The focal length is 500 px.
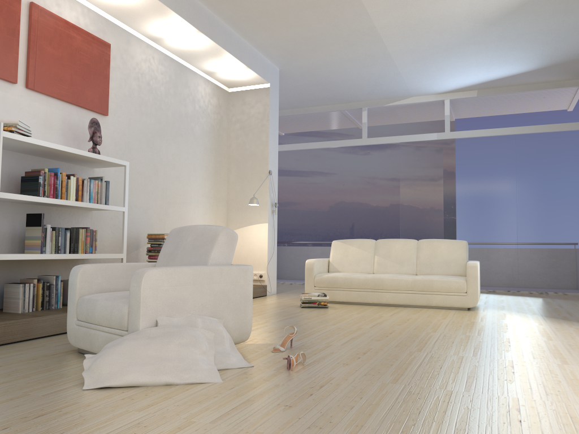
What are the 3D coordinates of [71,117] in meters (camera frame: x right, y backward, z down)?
(-2.17, -4.98, -0.99)

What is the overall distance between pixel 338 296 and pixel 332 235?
27.2 feet

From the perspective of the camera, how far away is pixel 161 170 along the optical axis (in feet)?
20.7

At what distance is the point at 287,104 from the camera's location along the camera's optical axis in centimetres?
996

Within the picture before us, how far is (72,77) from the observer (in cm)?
495

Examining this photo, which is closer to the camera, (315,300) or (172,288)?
(172,288)

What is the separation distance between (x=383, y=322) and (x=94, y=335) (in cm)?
272

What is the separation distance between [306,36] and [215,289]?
186 inches

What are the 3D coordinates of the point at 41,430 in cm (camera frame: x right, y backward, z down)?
(-93, -187, 80)

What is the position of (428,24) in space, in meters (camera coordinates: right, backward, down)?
(1.78, -6.40, -2.46)

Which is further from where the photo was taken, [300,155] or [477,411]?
[300,155]

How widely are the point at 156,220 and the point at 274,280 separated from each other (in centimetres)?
228

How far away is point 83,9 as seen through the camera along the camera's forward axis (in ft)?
16.9

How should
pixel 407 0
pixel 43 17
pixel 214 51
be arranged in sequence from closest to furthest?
pixel 43 17 < pixel 407 0 < pixel 214 51

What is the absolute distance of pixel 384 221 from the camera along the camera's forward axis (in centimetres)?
1525

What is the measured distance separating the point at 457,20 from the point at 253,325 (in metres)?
4.57

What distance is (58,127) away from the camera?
4.83 metres

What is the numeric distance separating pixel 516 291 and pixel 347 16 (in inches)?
213

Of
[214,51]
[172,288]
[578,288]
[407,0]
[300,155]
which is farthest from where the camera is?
[300,155]

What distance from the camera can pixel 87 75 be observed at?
5131mm

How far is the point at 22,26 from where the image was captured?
4479 mm

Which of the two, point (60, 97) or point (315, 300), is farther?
point (315, 300)

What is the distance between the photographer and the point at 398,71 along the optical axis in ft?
26.5
